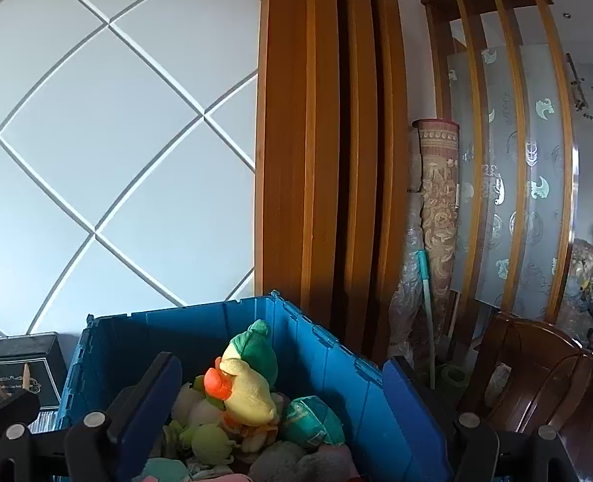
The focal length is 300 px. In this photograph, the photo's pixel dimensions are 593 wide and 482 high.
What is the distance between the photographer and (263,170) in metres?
0.750

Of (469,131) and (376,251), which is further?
(469,131)

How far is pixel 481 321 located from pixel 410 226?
684 mm

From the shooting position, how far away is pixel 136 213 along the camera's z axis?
0.709 m

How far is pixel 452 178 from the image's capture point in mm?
1039

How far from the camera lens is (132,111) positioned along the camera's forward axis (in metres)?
0.657

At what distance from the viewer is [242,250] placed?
0.875 metres

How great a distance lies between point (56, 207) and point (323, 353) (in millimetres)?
721

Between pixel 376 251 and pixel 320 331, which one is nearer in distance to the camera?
pixel 320 331

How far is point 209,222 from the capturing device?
0.813 meters

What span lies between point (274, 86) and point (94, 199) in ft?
1.794

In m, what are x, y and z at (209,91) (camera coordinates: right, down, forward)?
(-0.233, -0.423, 0.749)

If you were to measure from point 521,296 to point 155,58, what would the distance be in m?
1.545

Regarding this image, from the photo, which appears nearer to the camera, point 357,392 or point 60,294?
point 357,392

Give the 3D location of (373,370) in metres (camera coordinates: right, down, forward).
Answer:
(0.104, 0.167, 0.363)

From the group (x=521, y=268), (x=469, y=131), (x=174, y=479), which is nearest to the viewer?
(x=174, y=479)

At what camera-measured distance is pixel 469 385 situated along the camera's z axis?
2.968ft

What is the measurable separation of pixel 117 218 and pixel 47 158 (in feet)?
0.870

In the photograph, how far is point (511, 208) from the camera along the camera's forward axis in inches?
41.26

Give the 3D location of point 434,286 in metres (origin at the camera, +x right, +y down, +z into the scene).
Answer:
(0.537, 0.164, 1.084)

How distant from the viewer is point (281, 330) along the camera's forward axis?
23.35 inches

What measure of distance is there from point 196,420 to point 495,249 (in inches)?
51.02

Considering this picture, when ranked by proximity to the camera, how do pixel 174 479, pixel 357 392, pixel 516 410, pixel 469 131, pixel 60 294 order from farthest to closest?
pixel 469 131
pixel 516 410
pixel 60 294
pixel 357 392
pixel 174 479
